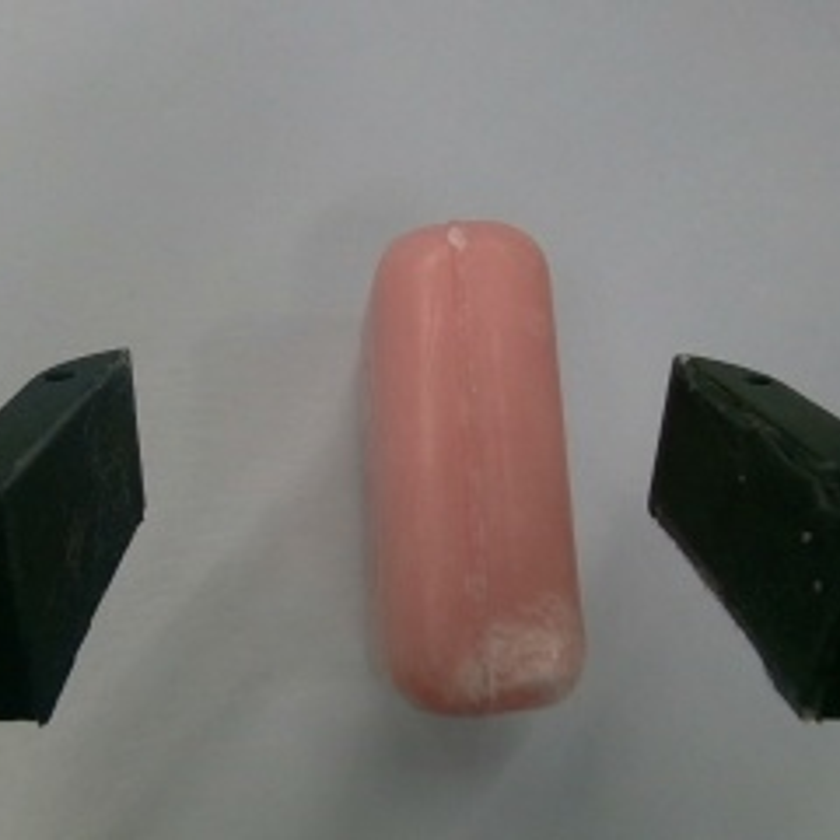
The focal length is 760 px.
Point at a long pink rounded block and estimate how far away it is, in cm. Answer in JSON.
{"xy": [467, 474], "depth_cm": 11.5}
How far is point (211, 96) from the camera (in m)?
0.190
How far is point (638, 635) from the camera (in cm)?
16.2
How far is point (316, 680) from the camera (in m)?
0.157
